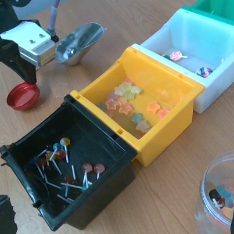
If the gripper moves 4 inches in the direction it points, is it still short of the black bin at (67, 159), or not?
A) No
B) Yes
B
Tell me the sideways distance I'd have to cover to line up with the orange bin at (131, 104). Report lengths in inches.
Right: 0.3 inches.
move needed by the fingertips to reach the white bin at (191, 63), gripper frame
A) right: 4.7 inches, up: 0.2 inches, forward: 14.0 inches
B) left: 4.7 inches, up: 0.2 inches, forward: 14.0 inches
A
